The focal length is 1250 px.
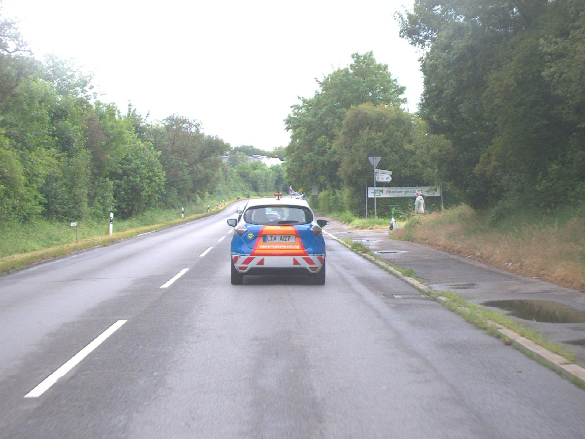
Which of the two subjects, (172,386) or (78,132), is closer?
(172,386)

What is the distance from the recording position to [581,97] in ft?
86.8

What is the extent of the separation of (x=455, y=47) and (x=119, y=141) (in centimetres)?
4195

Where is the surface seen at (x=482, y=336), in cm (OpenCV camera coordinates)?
(215, 131, 1416)

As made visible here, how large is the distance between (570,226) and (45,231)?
86.8 ft

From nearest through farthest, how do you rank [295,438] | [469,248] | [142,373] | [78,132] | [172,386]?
[295,438] < [172,386] < [142,373] < [469,248] < [78,132]

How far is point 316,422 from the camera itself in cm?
853

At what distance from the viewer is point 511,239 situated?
28388 millimetres

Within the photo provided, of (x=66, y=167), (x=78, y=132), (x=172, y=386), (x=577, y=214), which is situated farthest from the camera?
(x=78, y=132)

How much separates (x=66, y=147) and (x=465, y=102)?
91.0ft

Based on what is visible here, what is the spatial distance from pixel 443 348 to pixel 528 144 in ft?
54.6

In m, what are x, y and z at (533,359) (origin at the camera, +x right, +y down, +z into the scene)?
(2.31, 1.33, 11.99)

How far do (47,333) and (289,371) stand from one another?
14.9 ft

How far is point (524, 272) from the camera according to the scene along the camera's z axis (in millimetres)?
23825

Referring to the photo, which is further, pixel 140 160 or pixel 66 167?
pixel 140 160

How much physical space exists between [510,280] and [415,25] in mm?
17257

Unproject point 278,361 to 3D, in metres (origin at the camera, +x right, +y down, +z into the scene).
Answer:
(-0.14, 1.32, 11.69)

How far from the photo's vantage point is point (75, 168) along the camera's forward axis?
60.5 m

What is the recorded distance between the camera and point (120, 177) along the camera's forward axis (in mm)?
75246

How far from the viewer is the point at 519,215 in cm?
3275

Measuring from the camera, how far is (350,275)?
81.0 ft

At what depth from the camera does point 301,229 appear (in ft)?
69.9

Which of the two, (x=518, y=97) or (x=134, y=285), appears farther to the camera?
(x=518, y=97)
